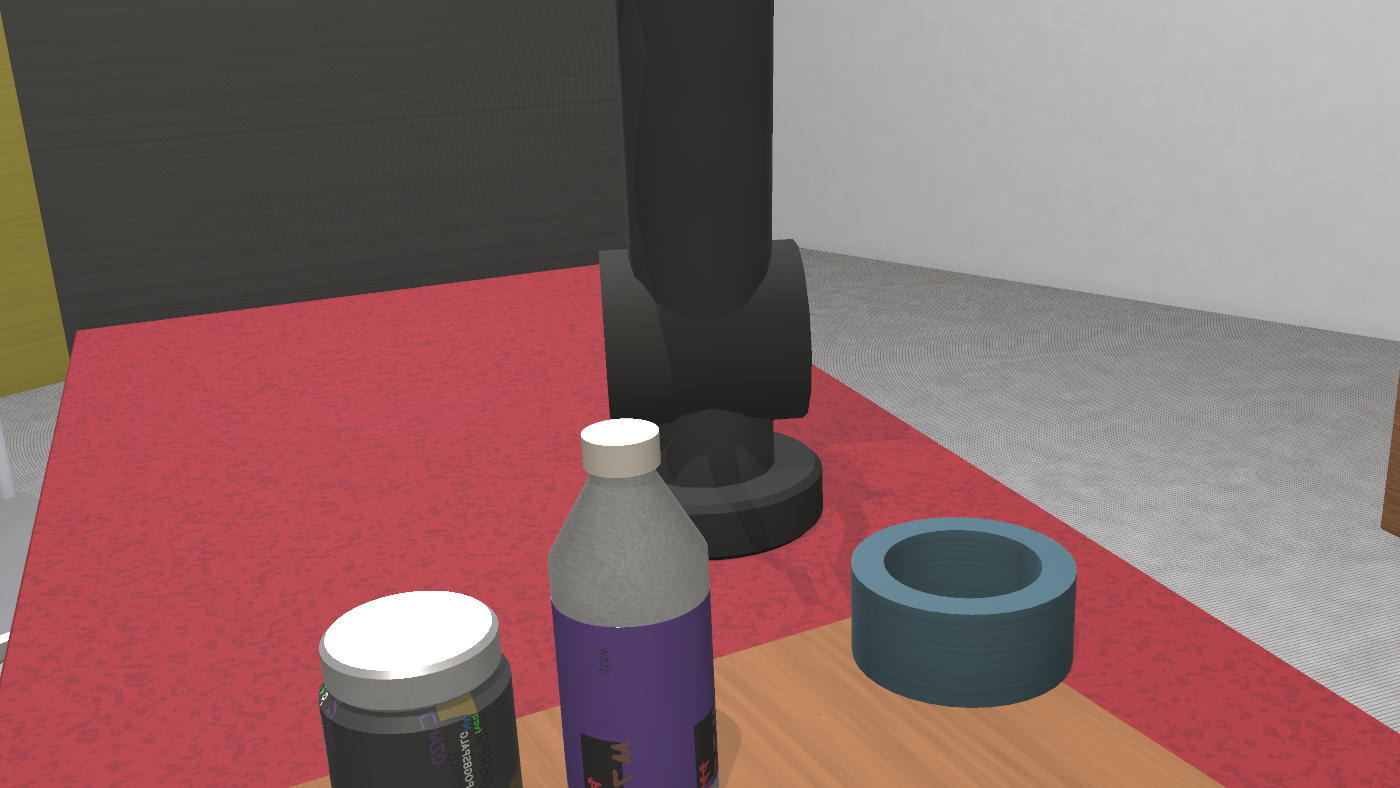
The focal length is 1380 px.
**How far are the bottle seen at (632, 623) and the jar seen at (418, 696) from each other (cm)?**
10.7

**How far are the point at (551, 60) and the point at (770, 777) from each other (cm)?**
100.9

**How far are the point at (713, 315) and the point at (1198, 377) from each other (cm)?**
291.7

**How far are the point at (696, 551) and the point at (84, 242) from each other (cm)?**
101.9

**How far away from the viewer does the jar seen at (418, 696) sit (cm)?**
43.2

**Report the depth value at the point at (770, 777). I need it in cm.**
59.2

**Can you tell if the point at (1198, 377) is closer to the camera than the point at (696, 551)?**
nope

**Which is farther out, the point at (84, 242) or the bottle seen at (632, 623)?**
point at (84, 242)

